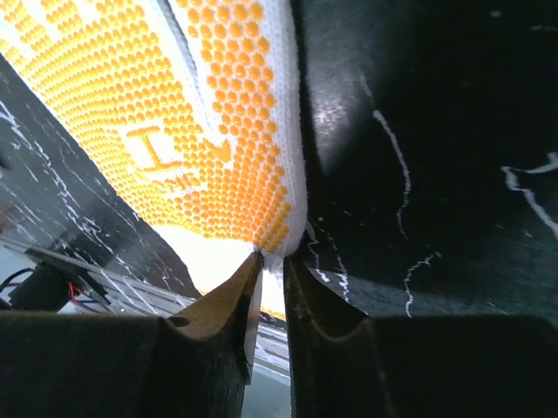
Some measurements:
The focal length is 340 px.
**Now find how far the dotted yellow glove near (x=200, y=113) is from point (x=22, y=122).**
0.16 m

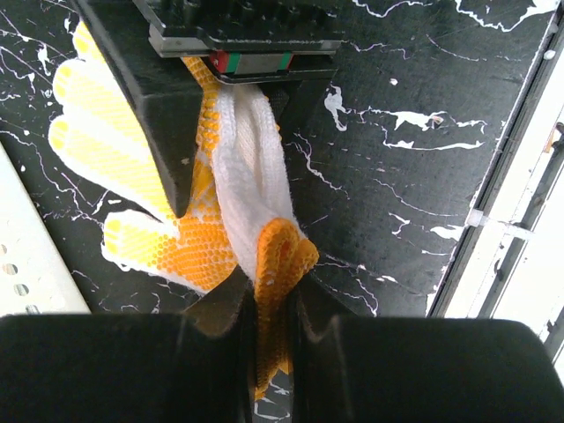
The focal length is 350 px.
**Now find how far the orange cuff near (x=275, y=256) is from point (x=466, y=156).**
0.11 m

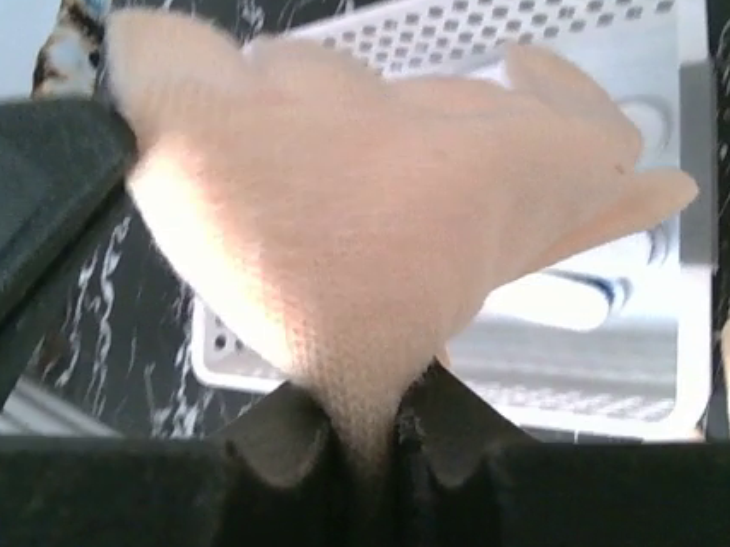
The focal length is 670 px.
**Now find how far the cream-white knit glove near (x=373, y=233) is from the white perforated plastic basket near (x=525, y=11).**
0.28 m

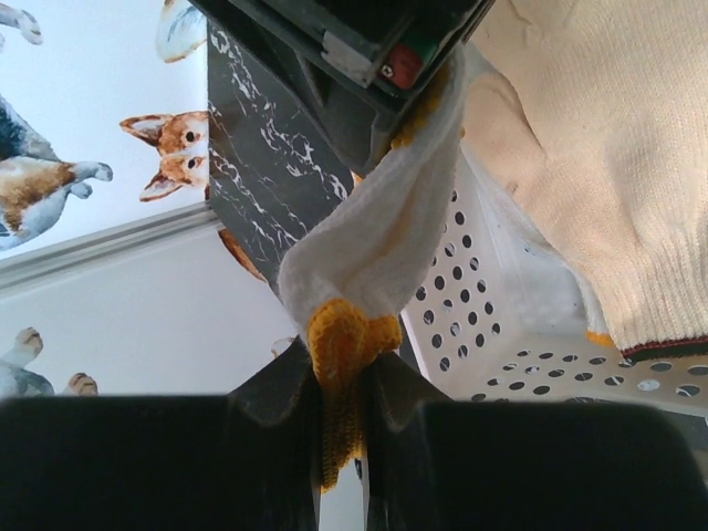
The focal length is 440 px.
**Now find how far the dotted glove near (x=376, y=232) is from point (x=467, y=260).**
0.16 m

